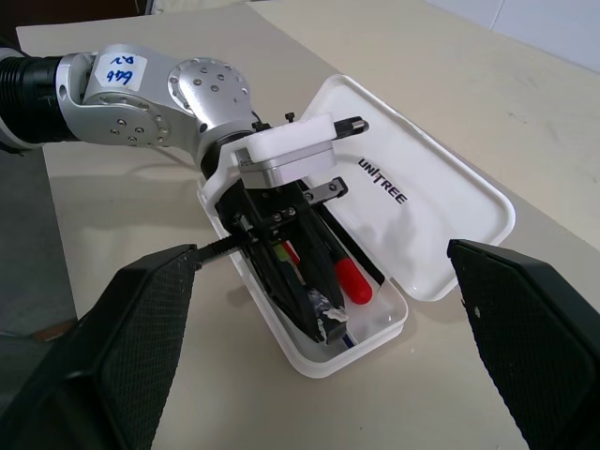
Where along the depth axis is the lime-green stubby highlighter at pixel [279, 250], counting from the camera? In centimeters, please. 21.2
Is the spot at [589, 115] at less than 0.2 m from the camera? no
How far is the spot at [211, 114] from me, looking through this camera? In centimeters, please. 22.9
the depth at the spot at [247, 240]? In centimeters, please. 21.3
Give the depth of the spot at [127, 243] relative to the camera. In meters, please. 0.298
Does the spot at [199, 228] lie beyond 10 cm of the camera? yes
